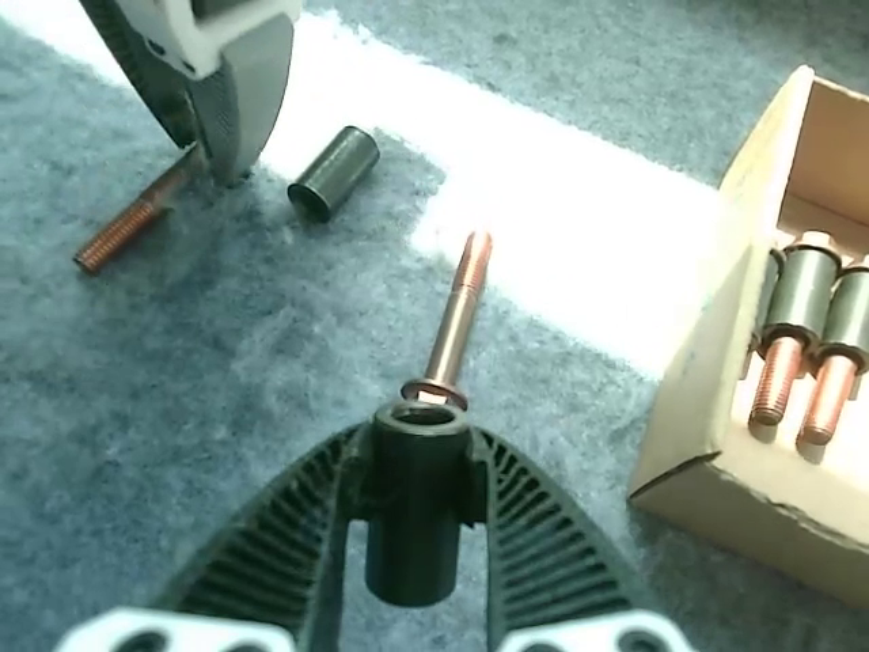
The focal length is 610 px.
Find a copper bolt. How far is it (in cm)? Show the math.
Location: (782, 366)
Edges: (766, 424), (789, 337)
Size in the image = √((789 − 766)² + (424 − 337)²) = 90 px
Actual size ≈ 3.0 cm
Distance = focal length × actual size ÷ size in the image = 610 × 3.0 ÷ 90 = 20.3 cm
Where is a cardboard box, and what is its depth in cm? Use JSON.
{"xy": [780, 503], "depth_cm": 13.7}
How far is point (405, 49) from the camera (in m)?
0.264
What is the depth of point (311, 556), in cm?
9.0
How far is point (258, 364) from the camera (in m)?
0.189
